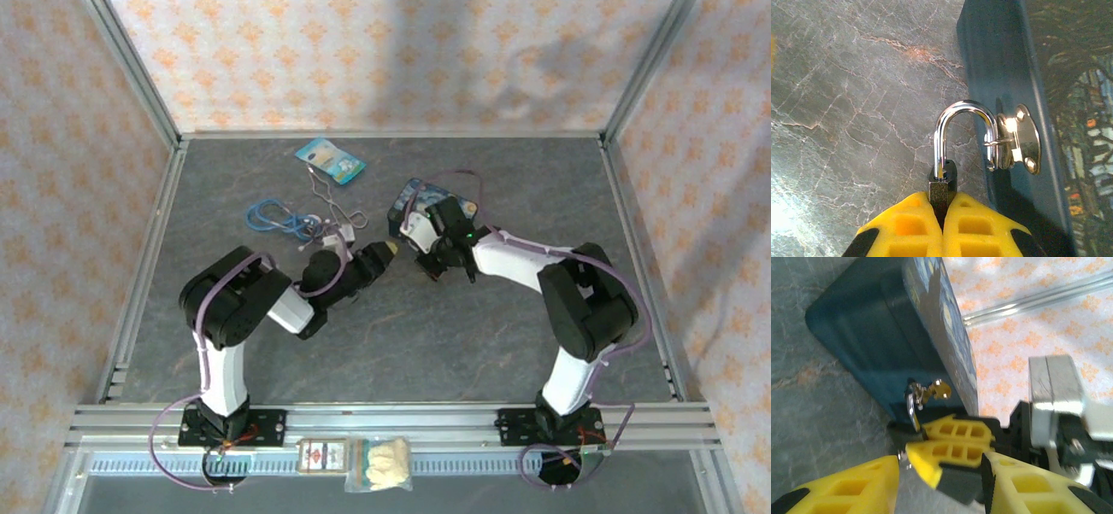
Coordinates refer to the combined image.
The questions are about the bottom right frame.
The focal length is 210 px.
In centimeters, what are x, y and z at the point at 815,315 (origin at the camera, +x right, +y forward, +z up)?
(-7.7, 13.0, 4.3)

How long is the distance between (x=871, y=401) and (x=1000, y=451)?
11.3 centimetres

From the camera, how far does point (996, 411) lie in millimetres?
692

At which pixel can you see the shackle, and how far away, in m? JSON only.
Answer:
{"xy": [912, 409], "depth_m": 0.150}

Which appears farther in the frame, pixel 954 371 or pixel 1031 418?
pixel 954 371

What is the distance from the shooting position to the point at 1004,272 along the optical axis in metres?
0.587

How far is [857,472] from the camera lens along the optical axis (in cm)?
7.3

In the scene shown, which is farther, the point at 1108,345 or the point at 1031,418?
the point at 1108,345

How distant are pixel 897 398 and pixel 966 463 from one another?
74mm

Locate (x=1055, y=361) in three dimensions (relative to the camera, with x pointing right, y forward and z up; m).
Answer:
(0.065, 0.116, 0.014)

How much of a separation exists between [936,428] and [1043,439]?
3.30 inches

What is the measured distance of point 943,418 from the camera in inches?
7.09

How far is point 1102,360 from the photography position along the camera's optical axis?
614 millimetres

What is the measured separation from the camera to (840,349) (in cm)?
14.1

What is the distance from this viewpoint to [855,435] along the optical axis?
6.15 inches

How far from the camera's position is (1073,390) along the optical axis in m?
0.099

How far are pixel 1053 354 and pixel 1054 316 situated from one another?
0.128m

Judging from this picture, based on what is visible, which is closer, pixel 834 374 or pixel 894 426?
pixel 834 374
